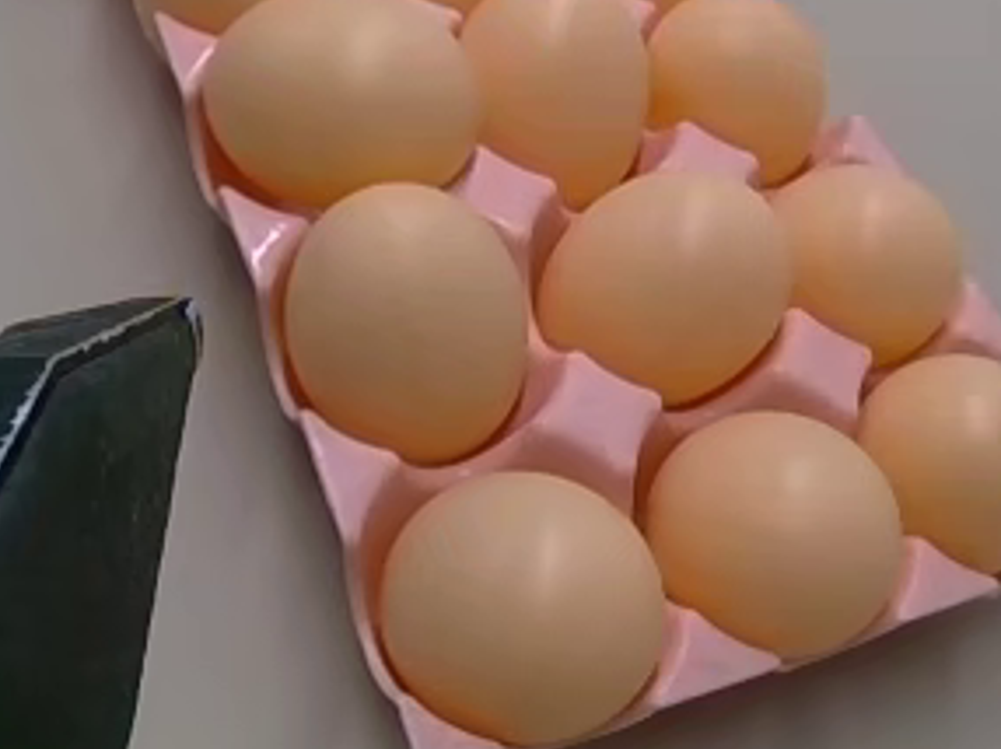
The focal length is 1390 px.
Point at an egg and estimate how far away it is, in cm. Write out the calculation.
Location: (523, 610)
Edge pixels: (379, 609), (663, 609)
Size in the image = 663 - 379 = 284 px
True size ~ 4.1 cm
Distance from the camera = focal length * true size / size in the image = 1390 * 4.1 / 284 = 20.1 cm
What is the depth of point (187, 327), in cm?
10.2
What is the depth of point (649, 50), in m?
0.284
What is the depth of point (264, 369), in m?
0.259
